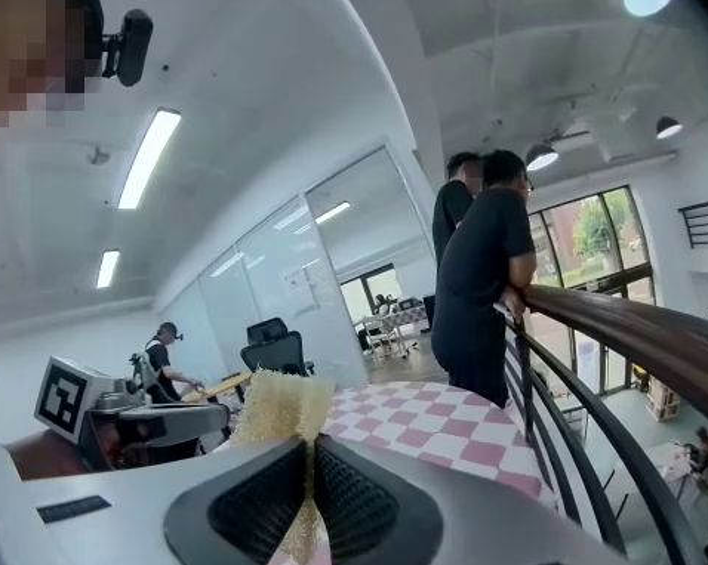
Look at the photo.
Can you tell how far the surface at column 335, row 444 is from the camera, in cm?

8.5 cm.

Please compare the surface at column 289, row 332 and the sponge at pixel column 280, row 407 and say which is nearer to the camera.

Pretty sure it's the sponge at pixel column 280, row 407.

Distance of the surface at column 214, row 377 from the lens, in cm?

Approximately 292.9 cm.

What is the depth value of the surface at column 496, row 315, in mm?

I'd estimate 749 mm.

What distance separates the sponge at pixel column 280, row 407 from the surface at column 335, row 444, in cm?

Around 4.0 cm, point to point.

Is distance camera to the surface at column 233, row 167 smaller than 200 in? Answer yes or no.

yes

